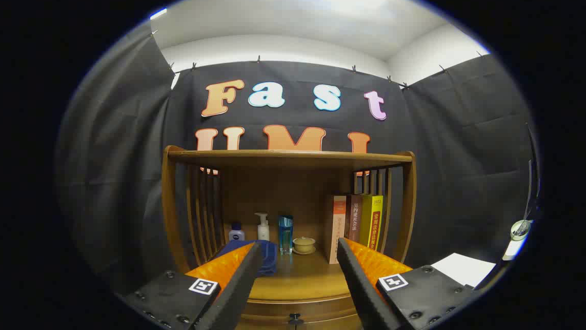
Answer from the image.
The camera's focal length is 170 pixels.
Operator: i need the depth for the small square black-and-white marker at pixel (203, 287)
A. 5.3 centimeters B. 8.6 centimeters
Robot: A
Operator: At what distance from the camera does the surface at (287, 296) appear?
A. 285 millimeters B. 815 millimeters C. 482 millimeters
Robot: A
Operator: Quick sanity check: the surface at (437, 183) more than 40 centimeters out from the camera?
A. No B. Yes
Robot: B
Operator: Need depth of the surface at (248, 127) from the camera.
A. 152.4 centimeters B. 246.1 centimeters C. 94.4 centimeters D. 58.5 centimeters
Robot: C
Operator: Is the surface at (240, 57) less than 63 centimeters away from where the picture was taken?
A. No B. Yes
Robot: A
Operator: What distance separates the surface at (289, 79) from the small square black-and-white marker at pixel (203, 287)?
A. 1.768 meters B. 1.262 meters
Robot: B
